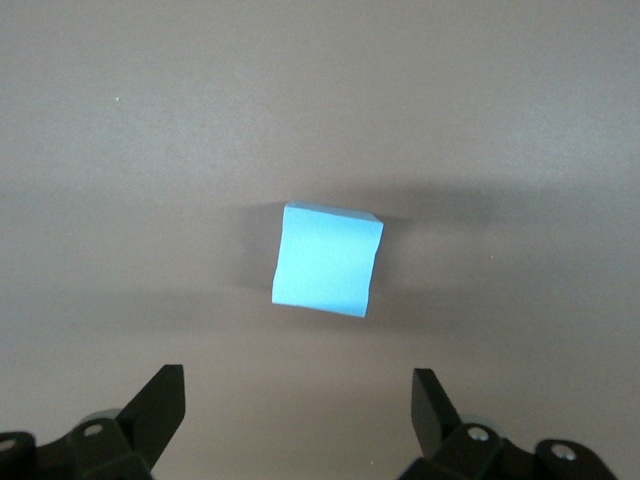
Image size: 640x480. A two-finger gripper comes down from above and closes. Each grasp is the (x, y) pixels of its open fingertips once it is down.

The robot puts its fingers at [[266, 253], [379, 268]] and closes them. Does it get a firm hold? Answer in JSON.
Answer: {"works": true}

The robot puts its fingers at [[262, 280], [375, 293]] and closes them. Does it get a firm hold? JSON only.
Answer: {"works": true}

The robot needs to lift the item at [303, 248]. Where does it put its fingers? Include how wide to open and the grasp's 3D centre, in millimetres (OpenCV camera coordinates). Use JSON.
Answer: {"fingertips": [[267, 242], [382, 263]], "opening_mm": 80, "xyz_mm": [2, 6, 264]}

